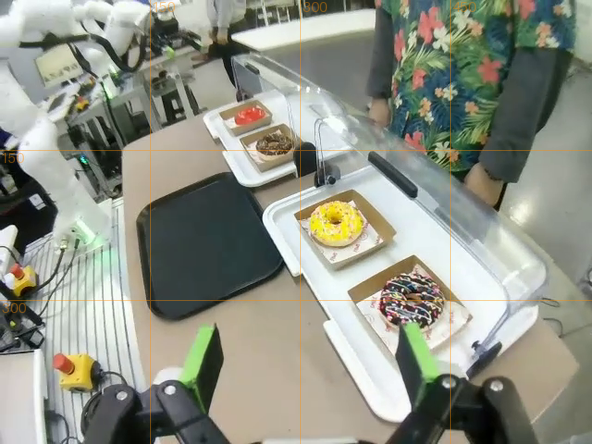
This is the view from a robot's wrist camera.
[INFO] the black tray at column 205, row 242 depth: 25.0 inches.
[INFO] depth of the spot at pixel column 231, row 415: 15.7 inches.
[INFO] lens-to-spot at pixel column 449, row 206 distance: 14.0 inches.
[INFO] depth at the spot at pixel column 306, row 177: 28.7 inches.
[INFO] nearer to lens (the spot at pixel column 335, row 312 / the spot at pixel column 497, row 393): The spot at pixel column 497, row 393.
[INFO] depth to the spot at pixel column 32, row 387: 20.7 inches.
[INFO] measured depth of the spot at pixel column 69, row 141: 78.9 inches.
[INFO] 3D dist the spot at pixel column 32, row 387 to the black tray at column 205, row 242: 21.8 inches.
